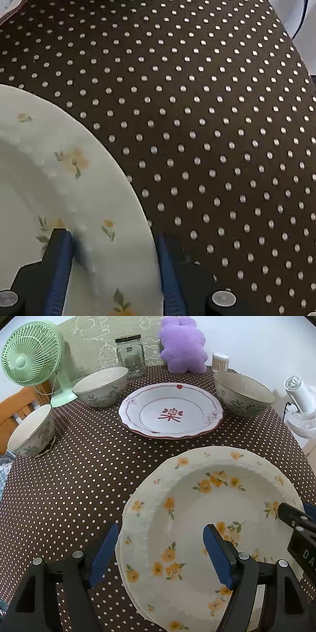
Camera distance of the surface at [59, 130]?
13.0 cm
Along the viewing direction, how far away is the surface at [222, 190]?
19.4 cm
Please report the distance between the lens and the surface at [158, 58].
22.2 cm
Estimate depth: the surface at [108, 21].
22.9 cm
